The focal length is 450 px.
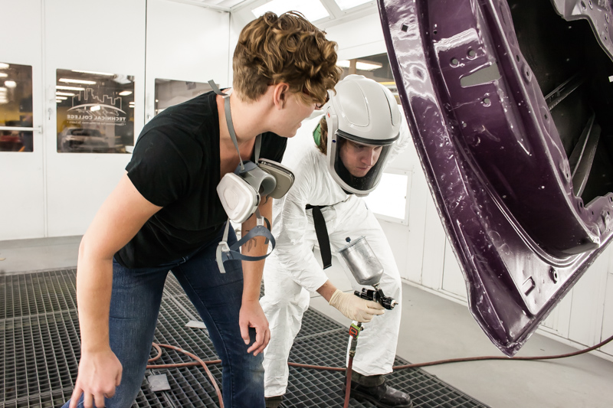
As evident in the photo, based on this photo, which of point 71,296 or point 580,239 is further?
point 71,296

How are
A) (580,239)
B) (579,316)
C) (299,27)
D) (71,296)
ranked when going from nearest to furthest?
(580,239)
(299,27)
(579,316)
(71,296)

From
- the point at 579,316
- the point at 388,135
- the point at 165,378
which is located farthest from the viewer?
the point at 579,316

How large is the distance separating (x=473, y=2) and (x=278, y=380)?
1.98 metres

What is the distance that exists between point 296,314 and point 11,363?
1.69 m

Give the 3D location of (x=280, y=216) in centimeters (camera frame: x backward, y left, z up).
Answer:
(-207, 12, -6)

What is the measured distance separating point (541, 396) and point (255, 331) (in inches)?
72.1

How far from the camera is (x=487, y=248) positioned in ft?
3.26

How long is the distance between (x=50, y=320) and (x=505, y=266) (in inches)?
127

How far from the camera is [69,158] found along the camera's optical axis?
539cm

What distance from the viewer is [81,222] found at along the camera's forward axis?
18.2 feet

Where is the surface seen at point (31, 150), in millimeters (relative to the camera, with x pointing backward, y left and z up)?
(-5180, 3198, 623)

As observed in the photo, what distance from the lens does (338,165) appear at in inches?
83.7

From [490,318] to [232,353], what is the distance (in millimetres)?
991

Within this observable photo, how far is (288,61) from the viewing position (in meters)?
1.23

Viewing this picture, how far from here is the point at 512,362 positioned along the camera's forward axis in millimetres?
2904

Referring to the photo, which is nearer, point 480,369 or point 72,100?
point 480,369

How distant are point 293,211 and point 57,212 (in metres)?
4.43

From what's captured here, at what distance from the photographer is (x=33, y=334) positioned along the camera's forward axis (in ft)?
9.68

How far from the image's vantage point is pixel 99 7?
5.33 metres

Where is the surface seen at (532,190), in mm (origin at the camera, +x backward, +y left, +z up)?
(-963, -487, 30)

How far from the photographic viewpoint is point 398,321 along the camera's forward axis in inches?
94.3

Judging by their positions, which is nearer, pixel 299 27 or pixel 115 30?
pixel 299 27
